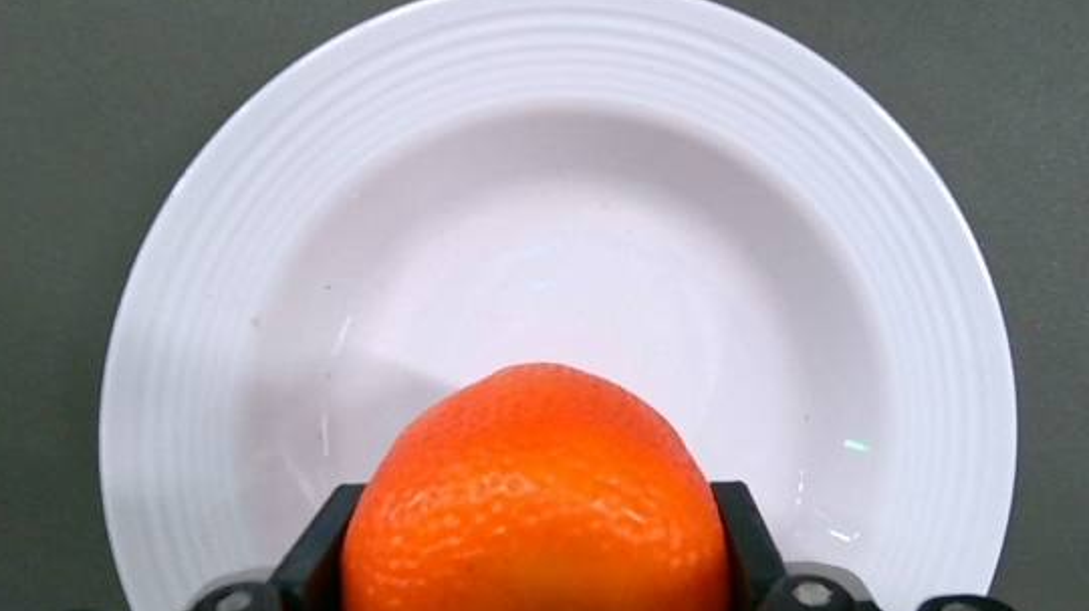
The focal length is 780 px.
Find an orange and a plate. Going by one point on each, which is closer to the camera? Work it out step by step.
Orange: pixel (537, 563), depth ≈ 11.4 cm
Plate: pixel (603, 176), depth ≈ 20.4 cm
Compare the depths: 11.4 < 20.4
Answer: orange
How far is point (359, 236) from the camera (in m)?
0.20
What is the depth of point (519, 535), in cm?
11.5
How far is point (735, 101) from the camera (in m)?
0.19
